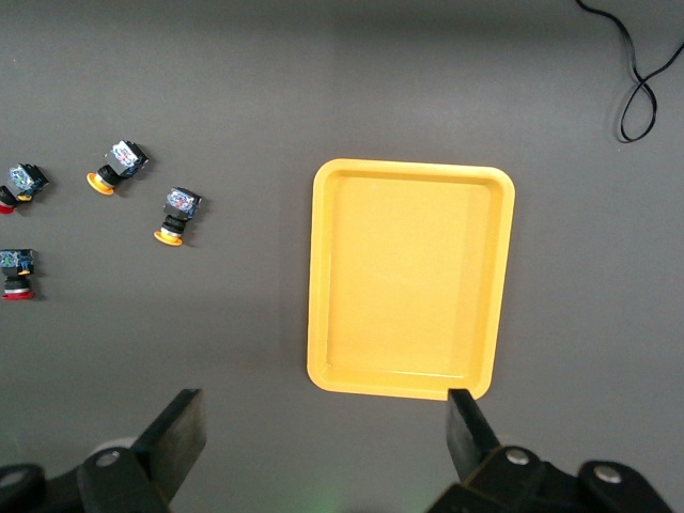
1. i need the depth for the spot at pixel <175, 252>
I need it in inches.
Approximately 24.4in.
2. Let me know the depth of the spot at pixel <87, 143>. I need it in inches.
Maybe 23.6in.
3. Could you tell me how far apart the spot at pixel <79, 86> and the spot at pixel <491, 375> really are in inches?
Straight line: 28.7in.
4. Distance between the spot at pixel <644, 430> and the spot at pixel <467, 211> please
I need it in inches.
roughly 16.8in
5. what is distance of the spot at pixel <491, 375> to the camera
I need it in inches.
About 24.2in.
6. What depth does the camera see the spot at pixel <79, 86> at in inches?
I'd say 23.0in.
